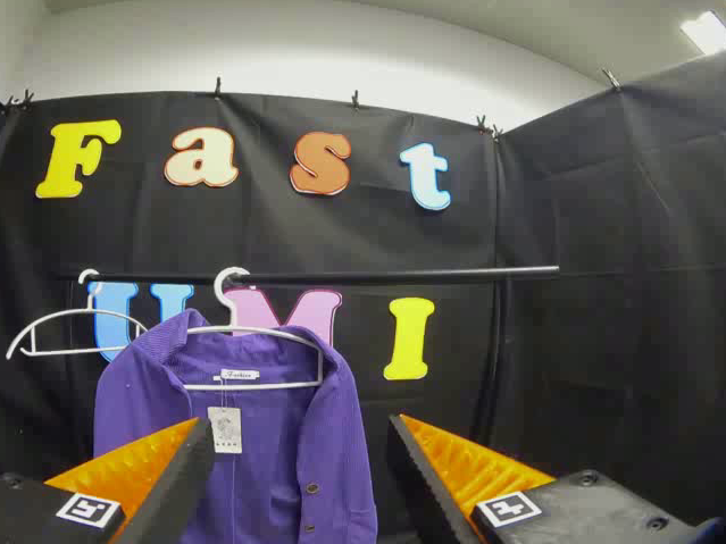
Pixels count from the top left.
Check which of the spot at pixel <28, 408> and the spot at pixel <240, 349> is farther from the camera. spot at pixel <28, 408>
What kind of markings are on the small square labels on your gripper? Black-and-white square marker patterns
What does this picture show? It shows a purple jacket hanging on a rod in front of a black curtain with colourful letters, with two orange and black gripper fingers in the foreground.
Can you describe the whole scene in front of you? A purple jacket hangs on a white hanger from a dark horizontal rod, with an empty white hanger to its left. Behind them is a black cloth backdrop decorated with large colourful letters, the top row spelling 'Fast'. My two gripper fingers, with orange parts and square black-and-white markers, reach in from the bottom of the view.
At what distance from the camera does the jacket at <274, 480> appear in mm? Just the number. 496
